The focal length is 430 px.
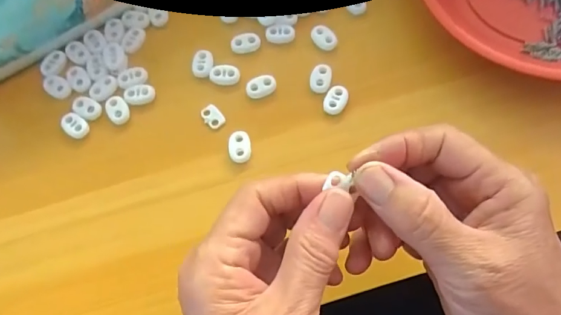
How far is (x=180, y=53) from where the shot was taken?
32.7 centimetres

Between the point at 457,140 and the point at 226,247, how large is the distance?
115 mm

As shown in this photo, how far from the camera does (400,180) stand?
18.9cm

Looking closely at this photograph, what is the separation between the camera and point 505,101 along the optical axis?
1.018ft

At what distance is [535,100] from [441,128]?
0.162m

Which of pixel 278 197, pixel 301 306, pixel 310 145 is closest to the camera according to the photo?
pixel 301 306

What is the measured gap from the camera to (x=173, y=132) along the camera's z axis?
306 mm

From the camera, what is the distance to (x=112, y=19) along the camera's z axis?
33.7 centimetres

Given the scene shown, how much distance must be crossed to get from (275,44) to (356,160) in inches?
6.29

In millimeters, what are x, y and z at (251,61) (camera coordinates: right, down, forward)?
(-22, -73, 324)

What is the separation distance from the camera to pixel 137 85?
315 mm

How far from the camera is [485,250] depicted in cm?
17.6

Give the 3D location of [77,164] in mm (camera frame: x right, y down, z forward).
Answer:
(-145, 5, 304)

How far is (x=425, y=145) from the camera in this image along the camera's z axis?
197 mm

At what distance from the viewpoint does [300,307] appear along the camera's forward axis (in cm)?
17.1

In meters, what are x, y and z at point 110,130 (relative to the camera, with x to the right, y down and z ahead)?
(-0.123, -0.020, 0.309)

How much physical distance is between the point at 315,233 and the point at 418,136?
6.6cm

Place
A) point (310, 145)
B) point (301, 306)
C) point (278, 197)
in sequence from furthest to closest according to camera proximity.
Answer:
point (310, 145), point (278, 197), point (301, 306)

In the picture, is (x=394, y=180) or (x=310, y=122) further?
(x=310, y=122)

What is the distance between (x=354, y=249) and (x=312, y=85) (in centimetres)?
13.6

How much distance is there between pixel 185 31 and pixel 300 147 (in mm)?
131

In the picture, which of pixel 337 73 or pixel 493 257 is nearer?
pixel 493 257

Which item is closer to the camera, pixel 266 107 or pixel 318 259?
pixel 318 259
